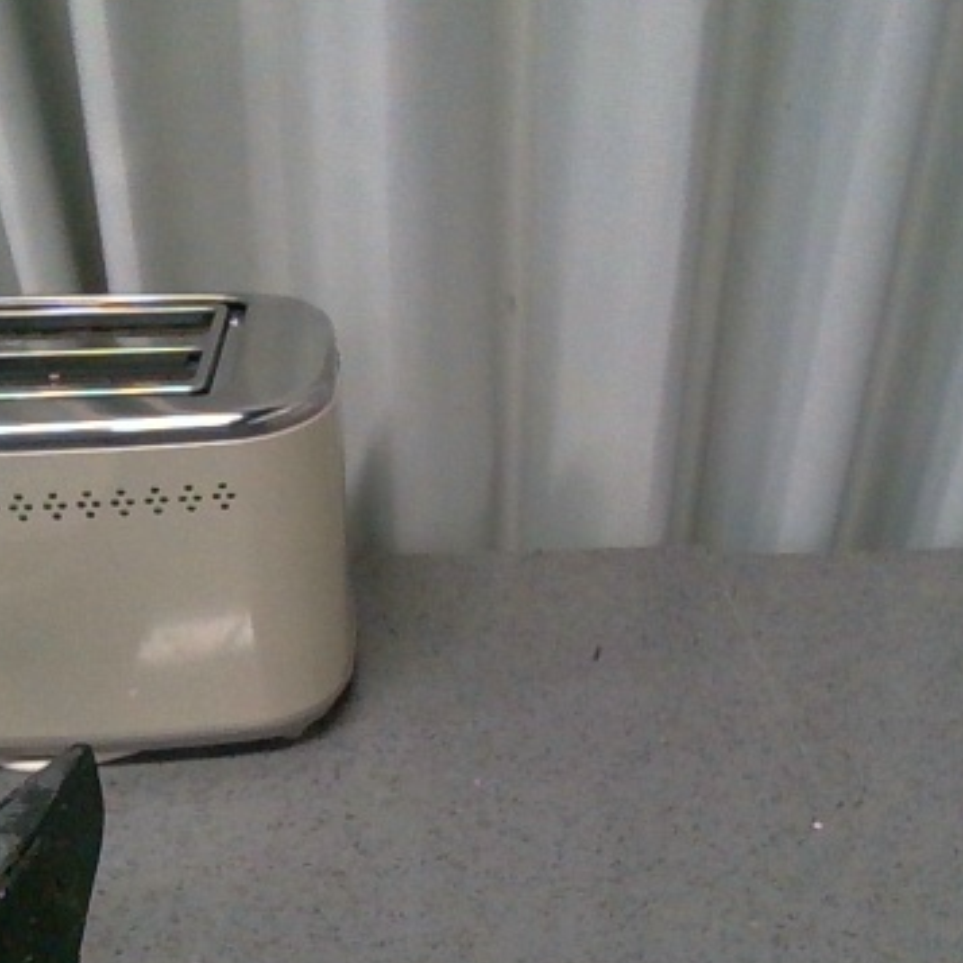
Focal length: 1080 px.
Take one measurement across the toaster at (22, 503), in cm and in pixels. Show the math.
Actual size ≈ 22.3 cm
Edge pixels: (16, 297), (30, 758)
Size in the image = √((30 - 16)² + (758 - 297)²) = 461 px
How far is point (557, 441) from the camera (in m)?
0.687
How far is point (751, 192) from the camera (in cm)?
61.2
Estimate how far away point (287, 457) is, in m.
0.440
